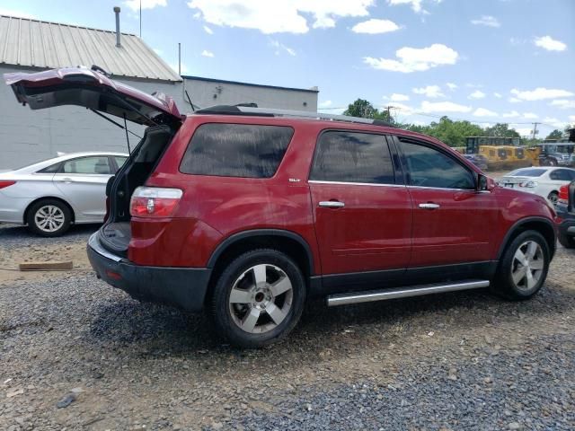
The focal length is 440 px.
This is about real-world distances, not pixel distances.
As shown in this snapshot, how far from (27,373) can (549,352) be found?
13.0ft

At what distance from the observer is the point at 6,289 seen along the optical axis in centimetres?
491

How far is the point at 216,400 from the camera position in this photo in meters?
2.85

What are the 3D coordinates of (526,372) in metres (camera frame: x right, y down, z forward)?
(1.75, 1.15, 3.26)

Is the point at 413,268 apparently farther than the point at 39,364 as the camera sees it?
Yes

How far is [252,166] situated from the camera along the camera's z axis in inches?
137

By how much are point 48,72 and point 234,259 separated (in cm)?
183

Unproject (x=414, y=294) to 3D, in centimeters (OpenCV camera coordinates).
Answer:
(115, 72, 404)

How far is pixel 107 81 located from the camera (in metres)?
3.13

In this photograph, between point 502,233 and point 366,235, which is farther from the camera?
point 502,233

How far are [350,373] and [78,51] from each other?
15.3m

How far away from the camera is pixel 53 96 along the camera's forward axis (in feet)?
11.3

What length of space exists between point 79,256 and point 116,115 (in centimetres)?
315

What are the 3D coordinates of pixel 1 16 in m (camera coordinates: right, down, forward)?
(-10.33, -7.19, 16.06)

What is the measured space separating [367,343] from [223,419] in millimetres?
1516

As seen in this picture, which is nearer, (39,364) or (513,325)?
(39,364)

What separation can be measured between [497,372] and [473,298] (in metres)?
1.73

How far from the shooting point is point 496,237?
4.47 meters

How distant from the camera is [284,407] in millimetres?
2789

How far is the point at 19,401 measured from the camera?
2783 millimetres

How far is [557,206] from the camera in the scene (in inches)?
298
